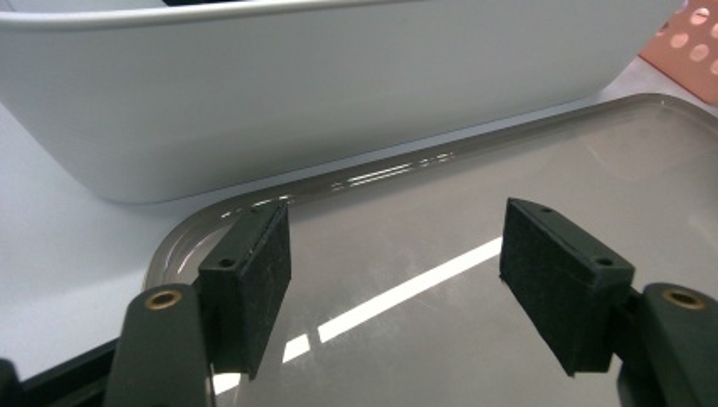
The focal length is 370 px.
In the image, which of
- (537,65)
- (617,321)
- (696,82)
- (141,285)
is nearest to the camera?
(617,321)

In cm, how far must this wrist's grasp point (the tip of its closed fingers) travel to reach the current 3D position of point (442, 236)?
4.6

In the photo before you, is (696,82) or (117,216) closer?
(117,216)

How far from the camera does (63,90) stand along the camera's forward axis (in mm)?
93

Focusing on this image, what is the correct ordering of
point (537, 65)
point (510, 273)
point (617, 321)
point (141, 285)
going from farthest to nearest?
point (537, 65) > point (141, 285) > point (510, 273) > point (617, 321)

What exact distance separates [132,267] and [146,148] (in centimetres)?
4.3

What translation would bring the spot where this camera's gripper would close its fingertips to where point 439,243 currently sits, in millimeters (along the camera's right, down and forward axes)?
(23, 8, 36)

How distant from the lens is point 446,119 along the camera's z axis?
6.85 inches

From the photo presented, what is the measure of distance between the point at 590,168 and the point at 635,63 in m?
0.134

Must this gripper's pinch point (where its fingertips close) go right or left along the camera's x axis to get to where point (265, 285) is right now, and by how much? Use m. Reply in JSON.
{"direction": "left", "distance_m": 0.029}

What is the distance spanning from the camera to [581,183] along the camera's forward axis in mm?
180

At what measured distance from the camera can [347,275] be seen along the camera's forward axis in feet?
0.446

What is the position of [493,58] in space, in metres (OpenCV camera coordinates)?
(0.055, -0.059, 0.150)

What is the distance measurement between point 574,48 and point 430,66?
0.083 metres

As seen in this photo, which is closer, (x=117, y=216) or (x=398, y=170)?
(x=117, y=216)

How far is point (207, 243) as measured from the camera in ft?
0.445

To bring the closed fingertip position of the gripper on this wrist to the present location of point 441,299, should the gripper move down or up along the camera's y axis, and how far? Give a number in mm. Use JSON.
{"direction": "down", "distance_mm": 28}

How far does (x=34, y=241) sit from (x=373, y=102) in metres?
0.132

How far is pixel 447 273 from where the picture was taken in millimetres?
142

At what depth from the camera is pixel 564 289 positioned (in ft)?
0.245

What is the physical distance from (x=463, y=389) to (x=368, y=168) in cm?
9.4

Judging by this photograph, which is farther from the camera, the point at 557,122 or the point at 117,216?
the point at 557,122

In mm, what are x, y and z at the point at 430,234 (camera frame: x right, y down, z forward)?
(29, 13, 151)

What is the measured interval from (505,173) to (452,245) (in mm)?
53

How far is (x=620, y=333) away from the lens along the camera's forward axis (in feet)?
0.216

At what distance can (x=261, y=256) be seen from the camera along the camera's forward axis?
0.249 feet

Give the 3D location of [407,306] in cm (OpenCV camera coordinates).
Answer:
(1.7, 3.7, 13.2)
